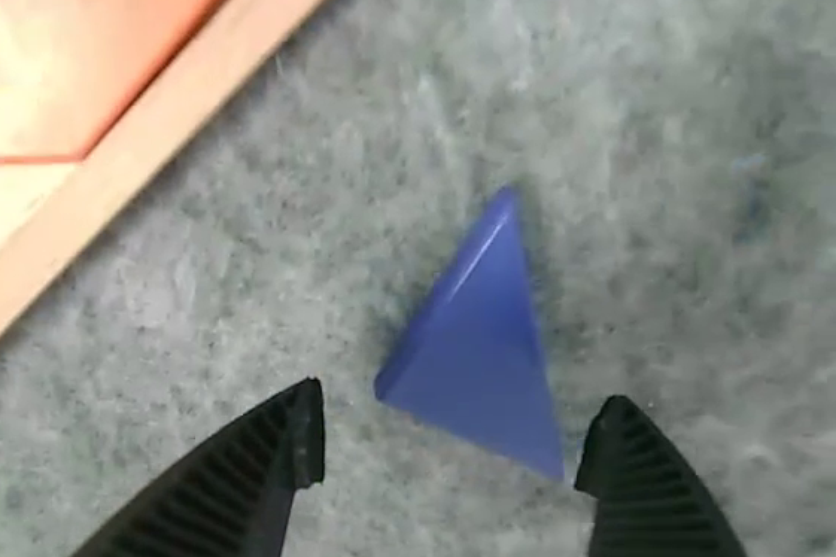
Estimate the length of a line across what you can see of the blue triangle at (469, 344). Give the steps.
Real size: about 3.1 cm
Opposite edges: (387, 359), (536, 332)
Size in pixels = sqrt((536 - 387)^2 + (359 - 332)^2) = 151 px
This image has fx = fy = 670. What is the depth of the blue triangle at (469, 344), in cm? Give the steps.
Depth = focal length * real size / size in pixels = 670 * 3.1 / 151 = 13.8 cm
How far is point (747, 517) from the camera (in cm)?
16.2
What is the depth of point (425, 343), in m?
0.134
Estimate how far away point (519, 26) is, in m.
0.120
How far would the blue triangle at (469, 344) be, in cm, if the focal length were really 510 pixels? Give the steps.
Depth = focal length * real size / size in pixels = 510 * 3.1 / 151 = 10.5 cm
